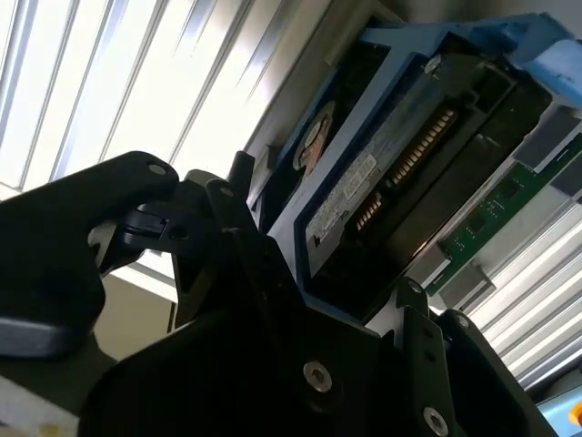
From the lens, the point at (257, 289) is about 0.08 metres away.
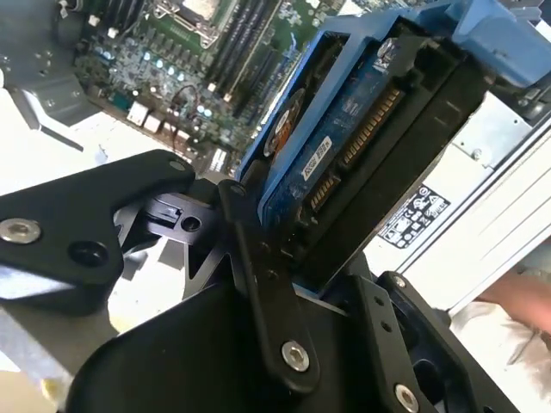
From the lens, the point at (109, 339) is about 0.06 metres away.
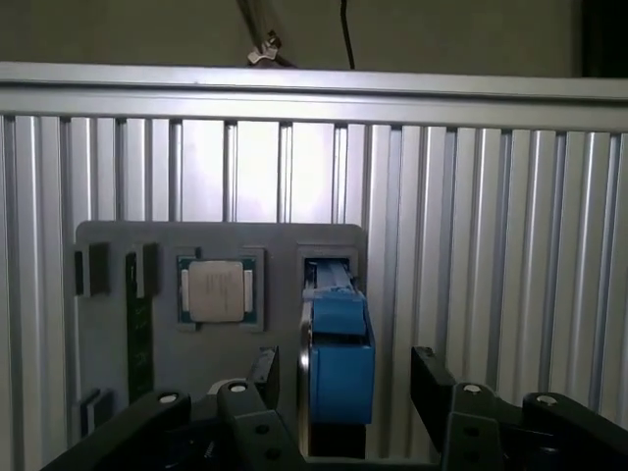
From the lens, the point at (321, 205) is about 0.27 metres away.
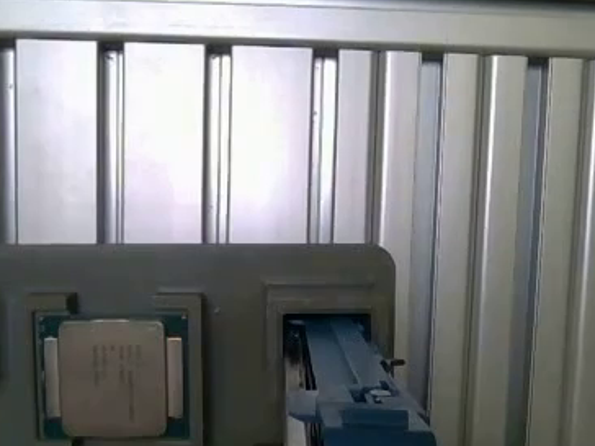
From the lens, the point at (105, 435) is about 0.22 metres away.
